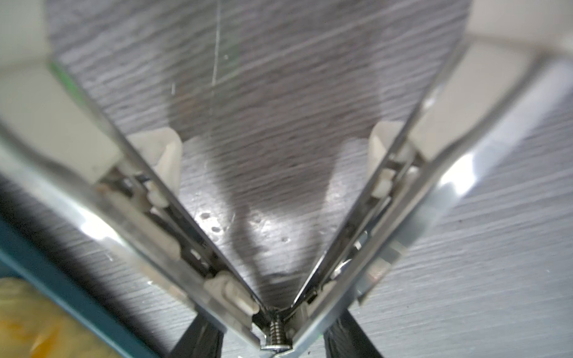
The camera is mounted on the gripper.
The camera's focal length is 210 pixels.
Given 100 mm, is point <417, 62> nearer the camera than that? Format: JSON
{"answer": true}
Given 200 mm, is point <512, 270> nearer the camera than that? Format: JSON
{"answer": true}
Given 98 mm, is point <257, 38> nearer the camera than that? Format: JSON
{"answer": true}
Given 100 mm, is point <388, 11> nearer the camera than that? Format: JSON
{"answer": true}
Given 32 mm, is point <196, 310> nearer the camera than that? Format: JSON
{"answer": false}
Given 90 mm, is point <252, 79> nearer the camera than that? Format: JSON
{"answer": true}
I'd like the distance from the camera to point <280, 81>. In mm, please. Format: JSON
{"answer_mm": 65}
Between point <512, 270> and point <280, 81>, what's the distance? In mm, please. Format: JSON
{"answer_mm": 146}
